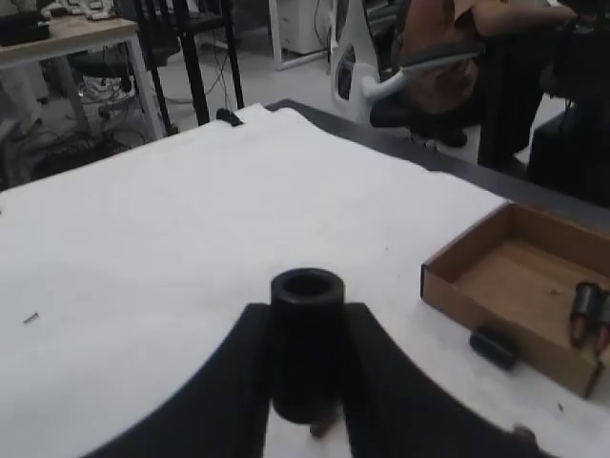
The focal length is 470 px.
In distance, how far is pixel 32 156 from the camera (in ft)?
8.446

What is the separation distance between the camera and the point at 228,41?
7.270 feet

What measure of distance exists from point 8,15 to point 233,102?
3.903ft

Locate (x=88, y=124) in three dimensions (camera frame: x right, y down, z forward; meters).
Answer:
(-1.365, -0.522, 2.947)

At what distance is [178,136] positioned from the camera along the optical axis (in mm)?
821

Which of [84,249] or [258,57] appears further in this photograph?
[258,57]

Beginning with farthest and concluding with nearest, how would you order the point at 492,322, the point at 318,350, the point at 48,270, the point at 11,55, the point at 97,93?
the point at 97,93 → the point at 11,55 → the point at 48,270 → the point at 492,322 → the point at 318,350

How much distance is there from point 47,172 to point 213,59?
1.546 meters

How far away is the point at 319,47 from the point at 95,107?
169.1 centimetres

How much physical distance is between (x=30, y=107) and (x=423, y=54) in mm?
2743

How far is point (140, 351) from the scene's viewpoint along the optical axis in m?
0.414

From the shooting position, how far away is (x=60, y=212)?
62.8 centimetres

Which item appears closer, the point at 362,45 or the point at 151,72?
the point at 362,45

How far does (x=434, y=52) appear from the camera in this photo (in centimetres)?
141.8

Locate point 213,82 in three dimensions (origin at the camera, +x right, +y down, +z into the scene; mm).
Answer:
(-597, -809, 3027)

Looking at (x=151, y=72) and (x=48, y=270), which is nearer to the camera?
(x=48, y=270)

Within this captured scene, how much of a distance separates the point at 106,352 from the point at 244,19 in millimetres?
4000

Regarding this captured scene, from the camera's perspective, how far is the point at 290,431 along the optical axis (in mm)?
340

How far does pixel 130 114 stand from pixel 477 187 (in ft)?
9.239

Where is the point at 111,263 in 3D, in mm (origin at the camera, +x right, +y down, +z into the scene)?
(-217, 62, 525)

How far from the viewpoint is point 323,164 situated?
69.6cm

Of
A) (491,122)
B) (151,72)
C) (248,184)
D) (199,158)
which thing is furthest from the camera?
(151,72)

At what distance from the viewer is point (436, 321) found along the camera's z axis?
42.1 cm
